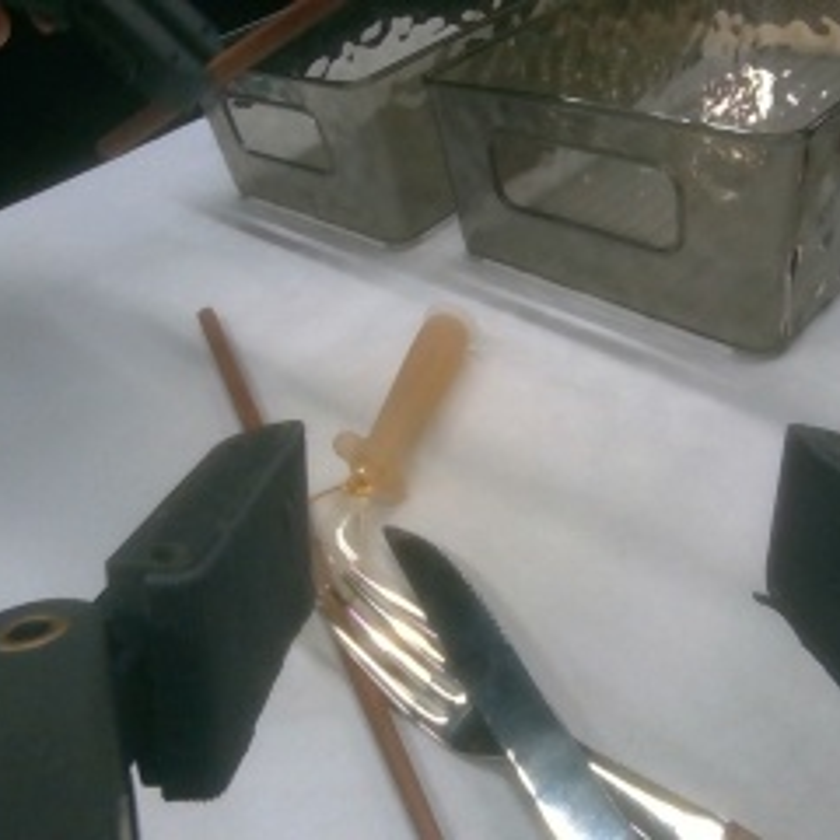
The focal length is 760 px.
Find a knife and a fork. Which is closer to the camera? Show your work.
Knife: at (547, 757), depth ≈ 16.8 cm
Fork: at (383, 631), depth ≈ 20.2 cm
Comparison: 16.8 < 20.2
Closer: knife
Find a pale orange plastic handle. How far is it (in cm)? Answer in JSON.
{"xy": [376, 453], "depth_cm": 25.0}
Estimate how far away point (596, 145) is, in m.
0.243
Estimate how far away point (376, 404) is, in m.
0.273
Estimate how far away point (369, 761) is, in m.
0.178
